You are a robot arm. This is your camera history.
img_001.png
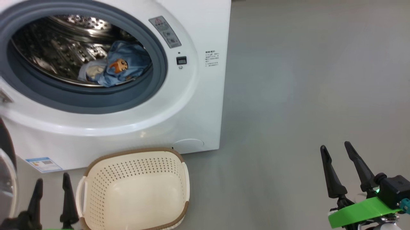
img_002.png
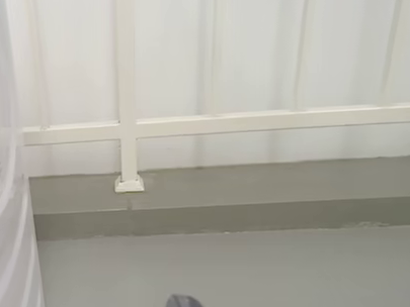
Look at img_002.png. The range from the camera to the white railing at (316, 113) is 1.34 m.
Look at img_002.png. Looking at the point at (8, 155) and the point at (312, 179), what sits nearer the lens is the point at (8, 155).
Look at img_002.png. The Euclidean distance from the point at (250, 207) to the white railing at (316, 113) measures 0.28 m.
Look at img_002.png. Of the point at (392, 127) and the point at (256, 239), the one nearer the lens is the point at (256, 239).
